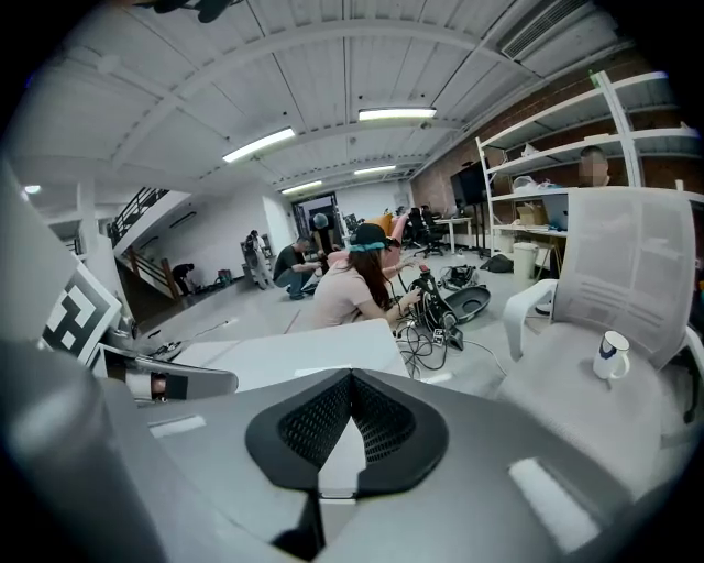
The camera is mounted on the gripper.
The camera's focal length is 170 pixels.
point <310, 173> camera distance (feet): 14.0
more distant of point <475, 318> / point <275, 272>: point <275, 272>
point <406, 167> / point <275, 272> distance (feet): 17.6
